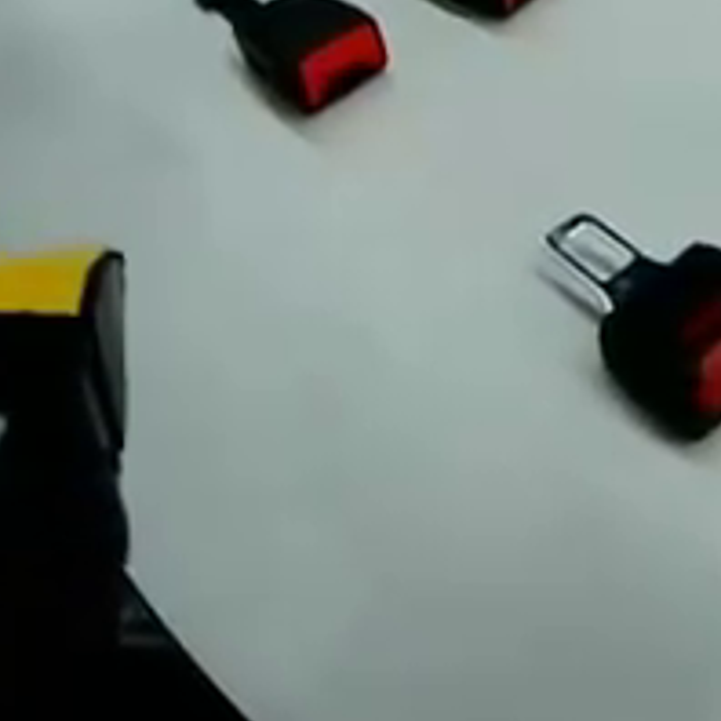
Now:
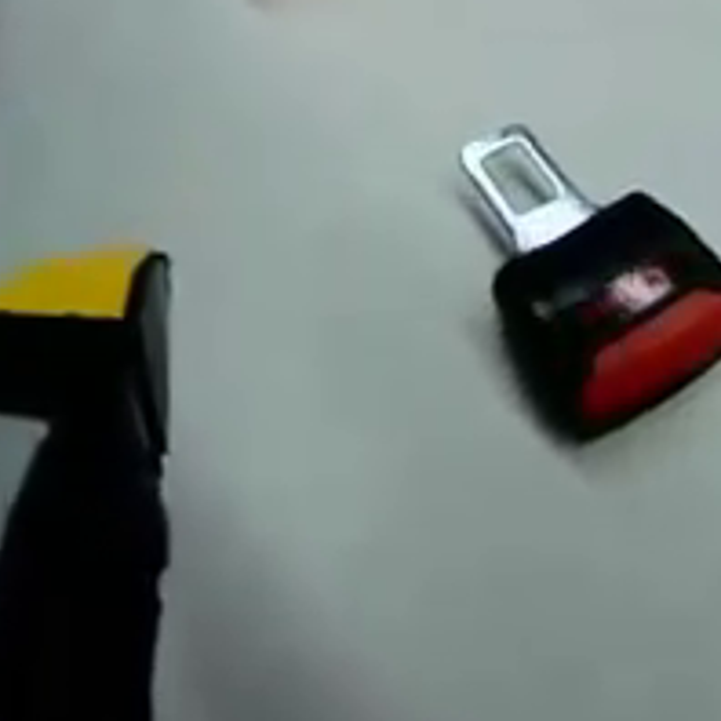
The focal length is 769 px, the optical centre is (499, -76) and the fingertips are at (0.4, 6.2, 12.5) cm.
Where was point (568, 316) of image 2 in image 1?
[667, 337]
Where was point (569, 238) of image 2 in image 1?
[653, 283]
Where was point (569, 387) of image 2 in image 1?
[677, 396]
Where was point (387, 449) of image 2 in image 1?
[531, 478]
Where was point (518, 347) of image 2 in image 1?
[623, 376]
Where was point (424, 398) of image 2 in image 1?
[552, 433]
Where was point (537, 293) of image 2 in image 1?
[639, 325]
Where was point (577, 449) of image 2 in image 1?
[688, 447]
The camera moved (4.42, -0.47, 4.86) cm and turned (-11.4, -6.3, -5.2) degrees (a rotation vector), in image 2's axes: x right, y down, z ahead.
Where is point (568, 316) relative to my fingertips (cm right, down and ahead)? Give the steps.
Match in image 1: (667, 337)
Lens distortion: too large to triangulate
Estimated depth ≈ 15.0 cm
Right of the camera ≈ 1.5 cm
Down from the camera ≈ 8.5 cm
Offset = (right, down, depth) − fingertips = (1.5, 8.5, 15.0) − (0.4, 6.2, 12.5) = (1.1, 2.3, 2.5) cm
If I closed now, would that point be between the fingertips? no
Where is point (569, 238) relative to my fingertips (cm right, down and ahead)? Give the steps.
Match in image 1: (653, 283)
Lens distortion: large, but it mostly cancels out here
With the camera's turn undone = (653, 283) rotated by (11.4, 6.3, 5.2) degrees = (704, 132)
Disparity in x = 704 − 569 = 135 px
Pixels from centre = 704 − 499 = 205 px
Depth = (focal length × move right − pixels from centre × move ahead) / disparity = (769 × 4.42 − 205 × 4.86) / 135 = (3398.98 − 996.3) / 135 = 2402.68 / 135 = 17.8 cm
Right of the camera ≈ 1.7 cm
Down from the camera ≈ 7.8 cm
Offset = (right, down, depth) − fingertips = (1.7, 7.8, 17.8) − (0.4, 6.2, 12.5) = (1.3, 1.6, 5.3) cm
If I closed now, would that point be between the fingertips? no
